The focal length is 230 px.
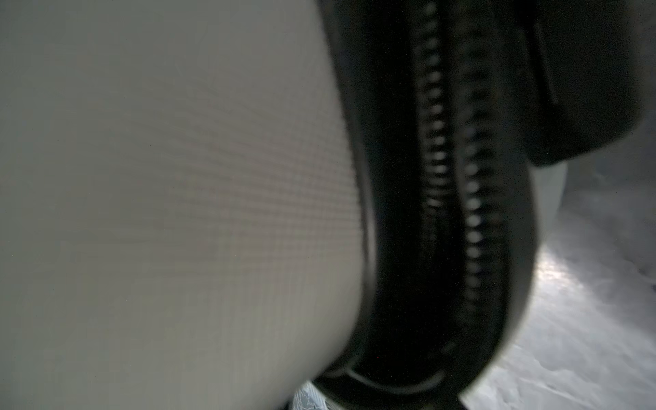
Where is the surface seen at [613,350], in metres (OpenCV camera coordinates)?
(0.113, 0.060, 0.095)

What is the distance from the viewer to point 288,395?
0.198 ft

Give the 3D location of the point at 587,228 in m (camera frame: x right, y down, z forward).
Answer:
(0.100, 0.011, 0.093)

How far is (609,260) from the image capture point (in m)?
0.090

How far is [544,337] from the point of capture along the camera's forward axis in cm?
11.3

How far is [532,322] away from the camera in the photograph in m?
0.116

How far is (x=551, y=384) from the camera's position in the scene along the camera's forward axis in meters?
0.115

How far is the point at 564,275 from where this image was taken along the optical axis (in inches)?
4.00

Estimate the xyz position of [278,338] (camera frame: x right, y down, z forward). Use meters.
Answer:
(-0.014, 0.029, 0.051)

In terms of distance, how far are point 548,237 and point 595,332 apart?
1.61 inches

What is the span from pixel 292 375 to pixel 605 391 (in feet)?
0.453

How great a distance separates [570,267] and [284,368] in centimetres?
12.2

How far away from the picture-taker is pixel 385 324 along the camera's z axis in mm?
62

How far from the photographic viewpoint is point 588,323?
0.325ft

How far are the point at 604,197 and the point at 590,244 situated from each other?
19 mm

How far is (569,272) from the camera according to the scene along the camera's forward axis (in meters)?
0.100
